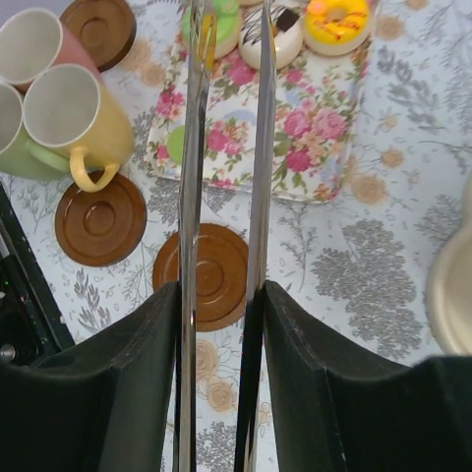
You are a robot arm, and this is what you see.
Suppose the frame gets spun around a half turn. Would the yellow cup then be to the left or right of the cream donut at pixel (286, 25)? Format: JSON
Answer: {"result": "right"}
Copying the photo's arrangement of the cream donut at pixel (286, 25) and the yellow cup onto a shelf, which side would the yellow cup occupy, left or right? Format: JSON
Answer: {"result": "left"}
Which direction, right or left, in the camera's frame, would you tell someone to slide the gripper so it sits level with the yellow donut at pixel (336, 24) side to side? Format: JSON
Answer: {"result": "right"}
